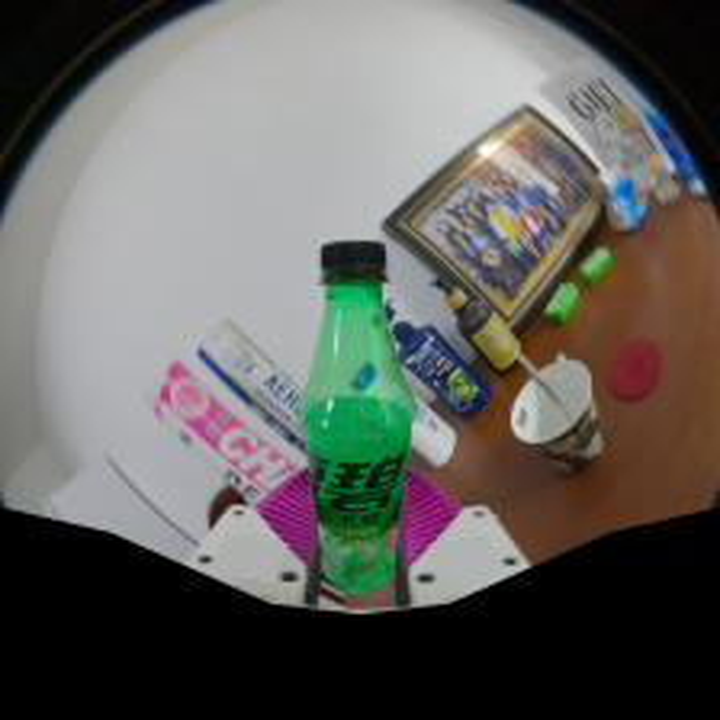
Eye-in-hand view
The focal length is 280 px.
The surface at 149,422 sits 69.0 centimeters from the camera.
The surface at 348,223 is at a depth of 55.9 centimeters.
The estimated depth of the surface at 470,470 from the camera is 36.8 centimeters.
The surface at 258,149 appears at a camera distance of 51.0 centimeters.
In the real scene, the surface at 126,287 and the surface at 554,390 are separated by 99.7 centimeters, point to point.
A straight line from the surface at 210,396 to the surface at 149,422 would be 67.9 centimeters long.
